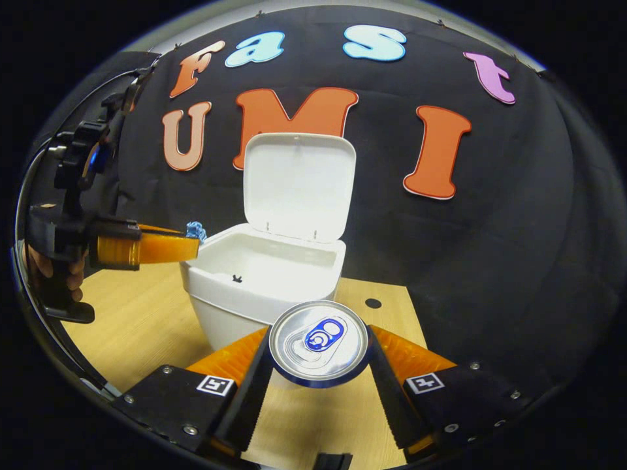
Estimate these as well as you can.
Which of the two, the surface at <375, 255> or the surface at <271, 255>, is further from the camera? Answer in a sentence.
I think the surface at <375, 255>.
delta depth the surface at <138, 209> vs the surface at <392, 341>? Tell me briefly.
Close to 18.6 inches.
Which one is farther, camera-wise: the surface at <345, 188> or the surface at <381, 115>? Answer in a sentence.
It's the surface at <381, 115>.
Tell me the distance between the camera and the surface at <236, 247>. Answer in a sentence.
Its depth is about 13.6 inches.
